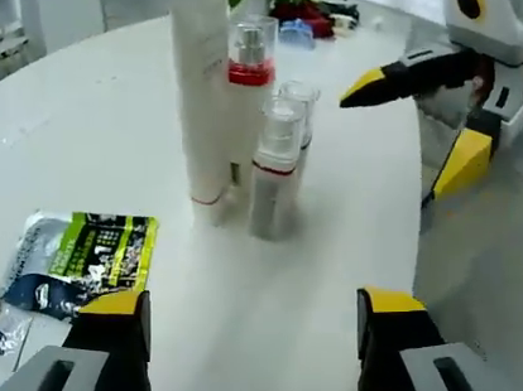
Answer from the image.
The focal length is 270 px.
- the bottle located at (274, 163), width
[centimetres]
- 3.0 cm.
